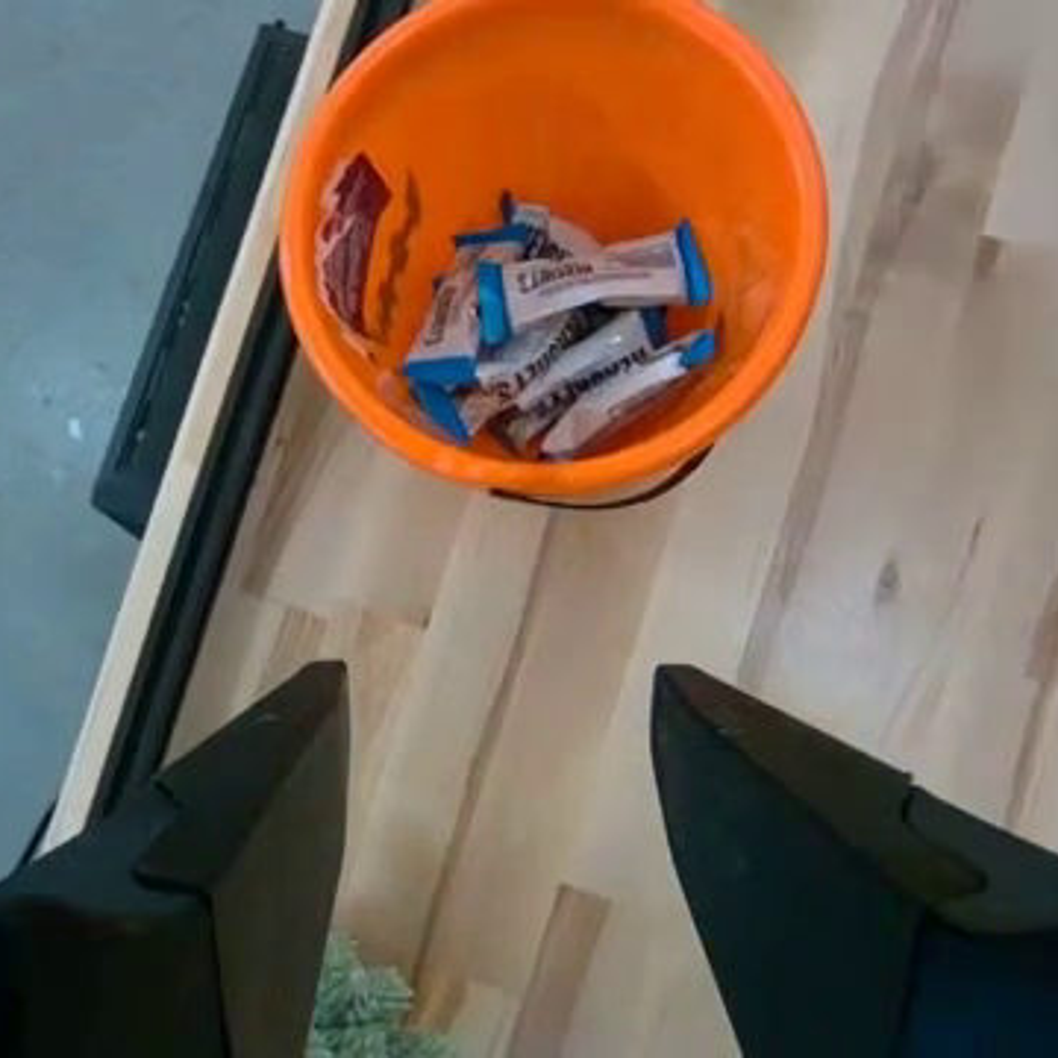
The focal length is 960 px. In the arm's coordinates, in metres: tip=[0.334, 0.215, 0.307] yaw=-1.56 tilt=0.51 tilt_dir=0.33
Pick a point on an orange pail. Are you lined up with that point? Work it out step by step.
Orange pail: at (601, 113)
Going straight down, the gripper lands at: (565, 675)
Offset right in the picture ≈ 0.019 m
Offset up in the picture ≈ 0.207 m
Picture right, in the arm's axes = (cos(yaw), sin(yaw)) = (cos(-1.56), sin(-1.56)) = (0.011, -1.000)
Picture up, in the arm's axes = (-sin(yaw), cos(yaw)) = (1.000, 0.011)
Move = offset right · picture right + offset up · picture up = 0.019 · (0.011, -1.000) + 0.207 · (1.000, 0.011) = (0.207, -0.017) m
New position = tip + move = (0.334, 0.215) + (0.207, -0.017) = (0.541, 0.198) m
Length of the move = √(0.207² + (-0.017)²) = 0.208 m
Lined up (within 0.02 m)? 0.208 ≥ 0.02, so no
